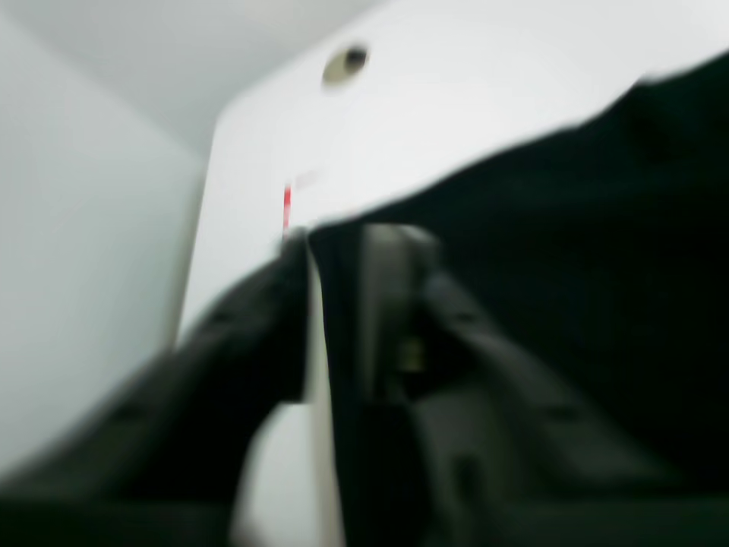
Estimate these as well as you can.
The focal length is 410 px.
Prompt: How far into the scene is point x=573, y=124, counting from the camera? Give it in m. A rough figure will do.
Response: 0.29 m.

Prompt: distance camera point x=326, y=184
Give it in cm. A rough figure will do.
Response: 41 cm.

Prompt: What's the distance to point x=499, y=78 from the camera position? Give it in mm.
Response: 347 mm.

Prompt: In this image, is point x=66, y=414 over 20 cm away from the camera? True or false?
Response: True.

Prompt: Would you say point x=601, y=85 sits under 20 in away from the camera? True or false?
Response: True.

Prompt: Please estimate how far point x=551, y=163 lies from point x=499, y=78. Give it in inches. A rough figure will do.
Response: 5 in.

